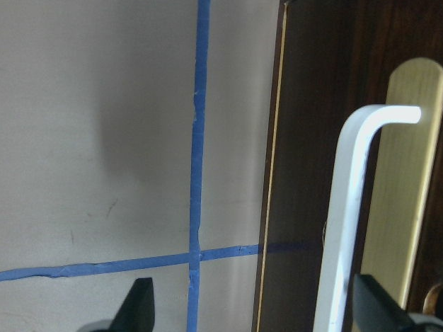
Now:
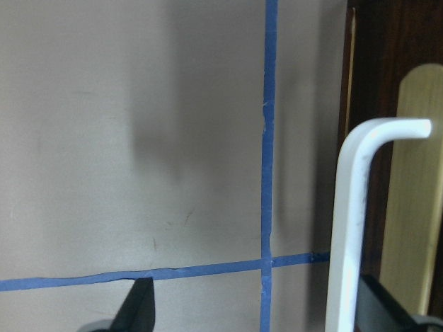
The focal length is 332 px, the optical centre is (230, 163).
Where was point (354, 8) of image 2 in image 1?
[285, 4]
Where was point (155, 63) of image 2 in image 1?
[76, 40]
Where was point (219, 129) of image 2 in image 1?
[147, 116]
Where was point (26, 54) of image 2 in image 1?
out of view
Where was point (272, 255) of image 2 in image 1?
[201, 249]
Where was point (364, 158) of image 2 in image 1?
moved
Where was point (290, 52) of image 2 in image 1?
[222, 42]
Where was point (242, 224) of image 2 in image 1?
[169, 217]
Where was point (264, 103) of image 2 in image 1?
[195, 92]
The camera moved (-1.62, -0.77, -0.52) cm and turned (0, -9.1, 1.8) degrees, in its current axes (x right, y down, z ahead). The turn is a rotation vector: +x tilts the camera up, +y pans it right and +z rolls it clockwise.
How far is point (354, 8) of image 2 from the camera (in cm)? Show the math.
Same point in image 1: (285, 4)
Lens distortion: small
Without the rotation = (285, 4) rotated by (0, 9.1, -1.8) degrees = (336, -5)
Disparity in x = 336 - 354 = -18 px
Pixels from centre = 336 - 230 = 106 px
Depth = (focal length * move right - pixels from centre * move ahead) / disparity = (332 * (-1.62) - 106 * (-0.52)) / (-18) = (-537.84 - (-55.12)) / (-18) = -482.72 / (-18) = 26.8 cm
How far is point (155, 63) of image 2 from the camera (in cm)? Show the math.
Same point in image 1: (76, 40)
Lens distortion: small
Without the rotation = (76, 40) rotated by (0, 9.1, -1.8) degrees = (133, 51)
Disparity in x = 133 - 155 = -22 px
Pixels from centre = 133 - 230 = -97 px
Depth = (focal length * move right - pixels from centre * move ahead) / disparity = (332 * (-1.62) - (-97) * (-0.52)) / (-22) = (-537.84 - 50.44) / (-22) = -588.28 / (-22) = 26.7 cm
